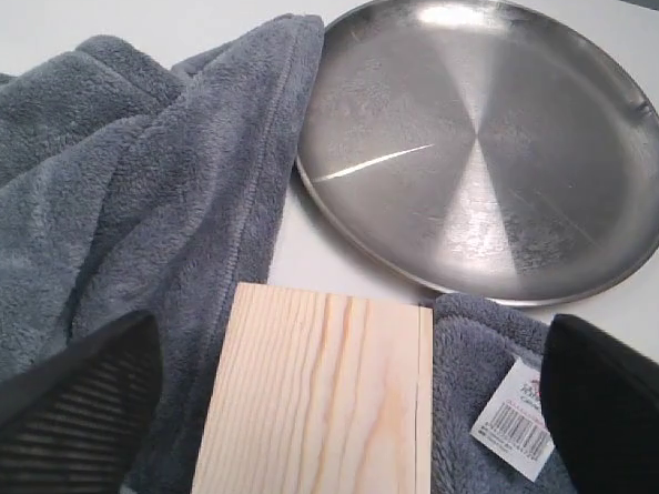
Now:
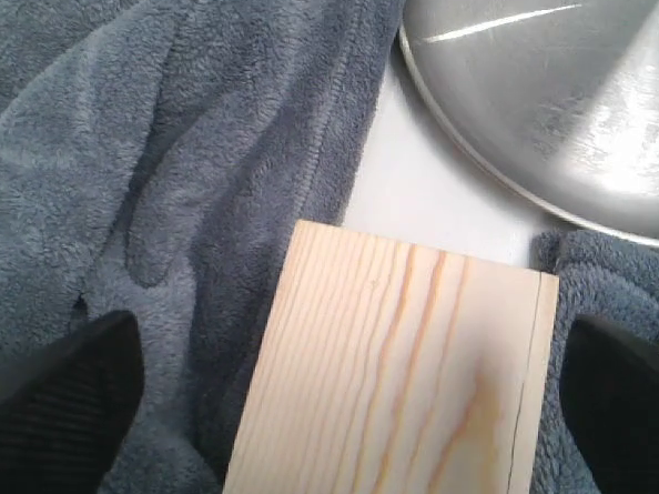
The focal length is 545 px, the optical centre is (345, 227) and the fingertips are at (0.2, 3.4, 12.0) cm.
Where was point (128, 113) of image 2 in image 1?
[78, 221]
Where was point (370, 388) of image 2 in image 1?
[305, 402]
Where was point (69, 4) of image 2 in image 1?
[18, 142]
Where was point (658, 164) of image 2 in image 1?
[492, 249]
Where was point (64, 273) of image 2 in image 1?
[19, 356]
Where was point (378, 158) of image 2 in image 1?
[287, 254]
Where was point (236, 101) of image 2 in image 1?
[170, 211]
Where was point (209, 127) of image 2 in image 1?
[146, 232]
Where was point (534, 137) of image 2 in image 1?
[405, 234]
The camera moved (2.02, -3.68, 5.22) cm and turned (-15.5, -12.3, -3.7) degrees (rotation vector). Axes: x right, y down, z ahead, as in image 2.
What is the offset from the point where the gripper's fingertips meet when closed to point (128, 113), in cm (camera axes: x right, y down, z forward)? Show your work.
Match in image 1: (78, 221)
Lens distortion: small
Corrected for the turn = (78, 221) rotated by (15.5, 12.3, 3.7) degrees = (209, 62)
Disparity in x = 209 - 128 = 81 px
Pixels from centre = 209 - 345 = -136 px
Depth = (focal length * move right - pixels from centre * move ahead) / disparity = (545 * 2.02 - (-136) * 5.22) / 81 = (1100.9 - (-709.92)) / 81 = 1810.82 / 81 = 22.4 cm
Right of the camera = (x - centre x) * depth / focal length = (128 - 345) * 22.4 / 545 = -8.9 cm
Down from the camera = (y - centre y) * depth / focal length = (113 - 227) * 22.4 / 545 = -4.7 cm
From the fingertips = (right, down, depth) - fingertips = (-8.9, -4.7, 22.4) - (0.2, 3.4, 12.0) = (-9.1, -8.1, 10.4) cm
Would closing now pinch that exact spot? no
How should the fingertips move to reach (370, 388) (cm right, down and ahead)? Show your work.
Match in image 1: (305, 402)
Lens distortion: small
Corrected for the turn = (305, 402) rotated by (15.5, 12.3, 3.7) degrees = (416, 250)
Disparity in y = 250 - 388 = -138 px
Pixels from centre = 250 - 227 = 23 px
Depth = (focal length * move down - pixels from centre * move ahead) / disparity = (545 * (-3.68) - 23 * 5.22) / (-138) = (-2005.6 - 120.06) / (-138) = -2125.66 / (-138) = 15.4 cm
Right of the camera = (x - centre x) * depth / focal length = (370 - 345) * 15.4 / 545 = 0.7 cm
Down from the camera = (y - centre y) * depth / focal length = (388 - 227) * 15.4 / 545 = 4.5 cm
From the fingertips = (right, down, depth) - fingertips = (0.7, 4.5, 15.4) - (0.2, 3.4, 12.0) = (0.5, 1.1, 3.4) cm
Would closing now pinch that exact spot? no
